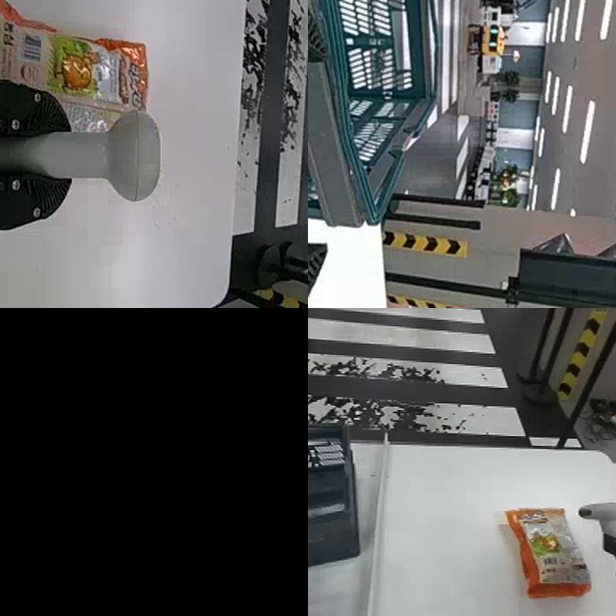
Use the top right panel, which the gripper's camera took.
1. Next: the crate located at 317,138 or the surface at 413,108, which is closer to the camera?
In the comparison between the crate located at 317,138 and the surface at 413,108, the closer to the camera is the crate located at 317,138.
2. The surface at 365,297 or the surface at 449,163, which one's closer?
Depth-wise, of the surface at 449,163 and the surface at 365,297, the nearer is the surface at 365,297.
3. Find which of the surface at 615,66 and the surface at 423,170 lies farther from the camera.
Ranking the surface at 615,66 and the surface at 423,170 by depth, the farther comes out as the surface at 615,66.
4. Which is closer to the camera if you compare the surface at 369,298 and the surface at 468,189?
Comparing the surface at 369,298 and the surface at 468,189, the smaller distance from the camera belongs to the surface at 369,298.
5. Estimate the distance that separates the crate located at 317,138 and the surface at 423,170.
In the real scene, the crate located at 317,138 and the surface at 423,170 are separated by 3.98 m, point to point.
